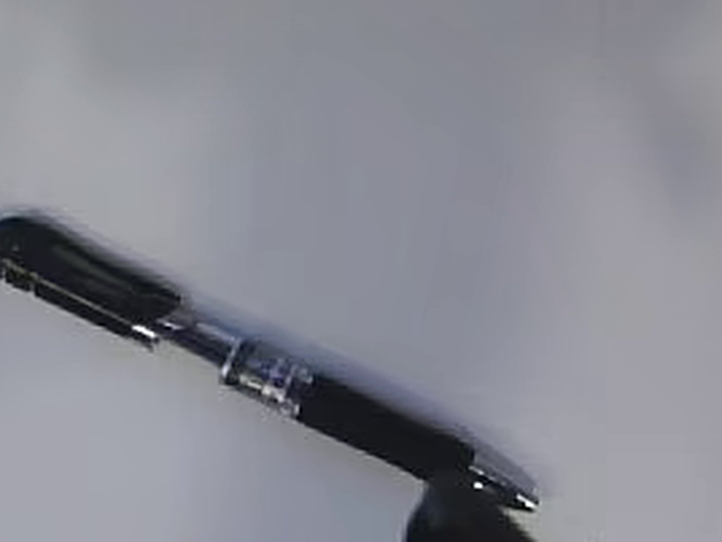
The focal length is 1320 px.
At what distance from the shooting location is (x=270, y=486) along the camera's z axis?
306 millimetres

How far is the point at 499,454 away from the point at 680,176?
71 millimetres

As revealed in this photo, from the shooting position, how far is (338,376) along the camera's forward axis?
30.3cm

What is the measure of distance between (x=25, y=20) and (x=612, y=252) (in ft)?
0.472

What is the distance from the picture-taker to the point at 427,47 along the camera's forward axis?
0.968ft

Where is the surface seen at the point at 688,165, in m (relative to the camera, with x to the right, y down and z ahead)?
(0.068, -0.022, 0.291)

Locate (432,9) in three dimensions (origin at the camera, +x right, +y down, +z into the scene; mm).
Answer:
(15, -57, 294)

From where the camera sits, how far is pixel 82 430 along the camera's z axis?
0.311 meters

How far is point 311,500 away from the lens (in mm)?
305

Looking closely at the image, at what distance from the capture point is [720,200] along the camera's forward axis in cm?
29.0

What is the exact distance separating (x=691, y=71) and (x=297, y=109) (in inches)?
3.27

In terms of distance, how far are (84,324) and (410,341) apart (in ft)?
0.252

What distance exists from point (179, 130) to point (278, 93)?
0.082ft

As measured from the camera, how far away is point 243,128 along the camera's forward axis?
0.988 ft

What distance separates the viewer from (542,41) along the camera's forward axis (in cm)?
29.2

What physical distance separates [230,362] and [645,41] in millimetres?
112

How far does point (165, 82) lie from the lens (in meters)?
0.303

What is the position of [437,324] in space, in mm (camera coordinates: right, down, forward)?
(17, 12, 299)
